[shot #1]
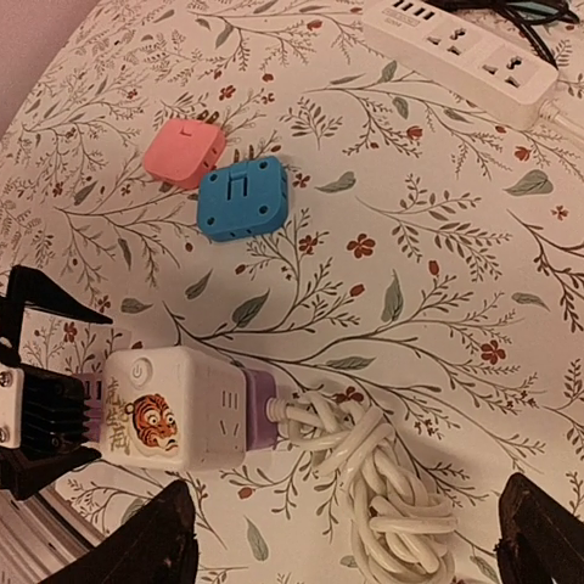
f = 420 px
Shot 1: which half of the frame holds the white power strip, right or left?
Right
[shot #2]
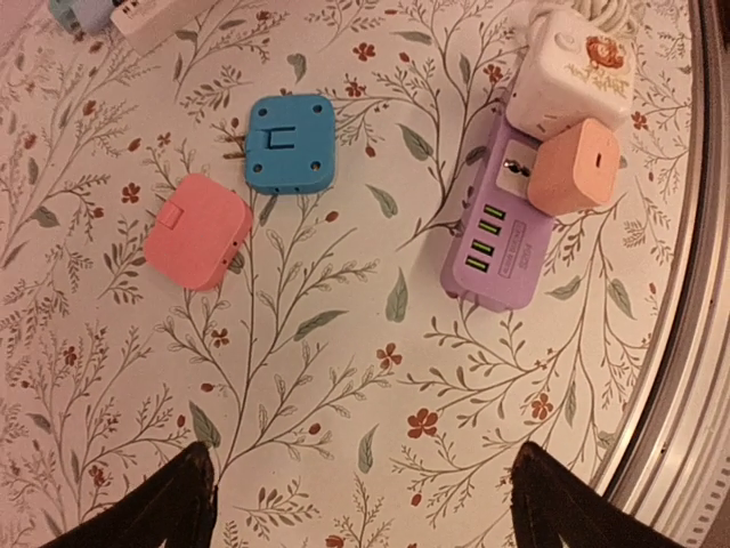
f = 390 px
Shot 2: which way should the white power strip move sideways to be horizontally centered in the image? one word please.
Right
